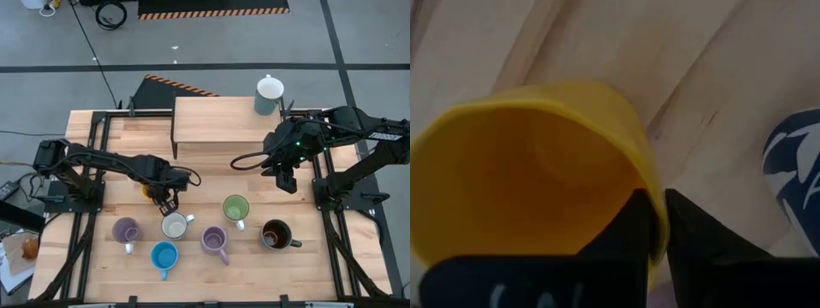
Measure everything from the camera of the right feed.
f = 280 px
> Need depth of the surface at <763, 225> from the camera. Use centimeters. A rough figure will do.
20 centimeters
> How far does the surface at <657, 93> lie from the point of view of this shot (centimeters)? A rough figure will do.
17 centimeters
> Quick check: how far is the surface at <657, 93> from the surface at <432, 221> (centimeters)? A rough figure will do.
13 centimeters
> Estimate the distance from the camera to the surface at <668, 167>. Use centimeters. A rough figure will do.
19 centimeters
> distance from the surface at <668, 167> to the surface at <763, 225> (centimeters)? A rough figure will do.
9 centimeters
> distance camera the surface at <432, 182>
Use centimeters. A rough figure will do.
11 centimeters
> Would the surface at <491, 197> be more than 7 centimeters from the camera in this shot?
yes
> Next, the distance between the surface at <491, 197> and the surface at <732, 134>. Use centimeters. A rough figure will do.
15 centimeters
